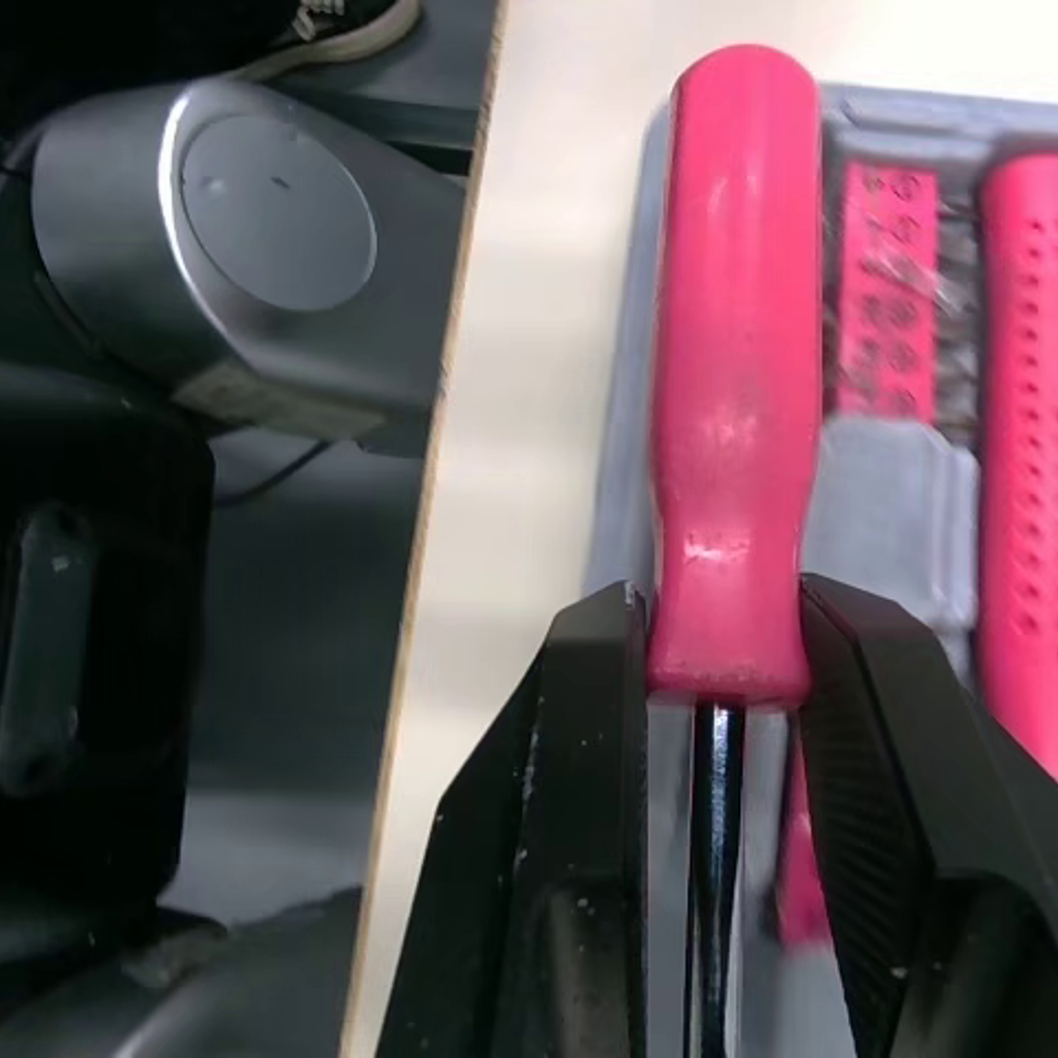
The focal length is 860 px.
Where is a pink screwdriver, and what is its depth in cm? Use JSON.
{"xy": [732, 331], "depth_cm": 9.4}
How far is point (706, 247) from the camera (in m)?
0.097
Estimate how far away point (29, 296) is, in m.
0.212
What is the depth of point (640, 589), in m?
0.129
